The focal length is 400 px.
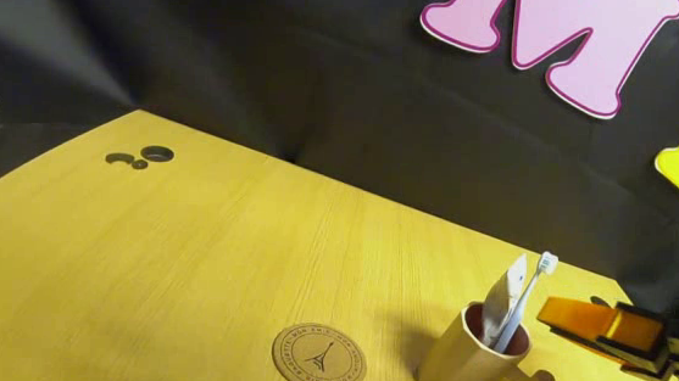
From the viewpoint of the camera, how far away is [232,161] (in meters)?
0.647

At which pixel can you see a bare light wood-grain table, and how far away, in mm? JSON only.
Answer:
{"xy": [129, 285], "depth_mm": 335}

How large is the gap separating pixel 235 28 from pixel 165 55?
15.1cm

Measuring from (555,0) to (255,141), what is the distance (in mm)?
561

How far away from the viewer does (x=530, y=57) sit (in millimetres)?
500

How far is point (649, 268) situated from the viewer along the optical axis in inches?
26.31

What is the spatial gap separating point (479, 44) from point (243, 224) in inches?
17.15

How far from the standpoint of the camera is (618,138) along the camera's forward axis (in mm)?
532

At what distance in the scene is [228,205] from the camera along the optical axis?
1.729 ft

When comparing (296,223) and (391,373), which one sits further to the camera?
(296,223)

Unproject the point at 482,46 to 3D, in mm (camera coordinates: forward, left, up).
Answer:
(509, -196, 244)

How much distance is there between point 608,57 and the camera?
18.15 inches

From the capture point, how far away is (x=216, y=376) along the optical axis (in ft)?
0.917

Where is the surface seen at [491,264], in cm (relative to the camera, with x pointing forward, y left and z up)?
(61.1, -25.6, -14.3)

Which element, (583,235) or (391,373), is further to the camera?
(583,235)

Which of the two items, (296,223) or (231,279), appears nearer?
(231,279)

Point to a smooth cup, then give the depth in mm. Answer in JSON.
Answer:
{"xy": [461, 367], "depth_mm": 287}

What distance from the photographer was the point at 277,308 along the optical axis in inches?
14.94

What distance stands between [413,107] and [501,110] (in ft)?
0.456
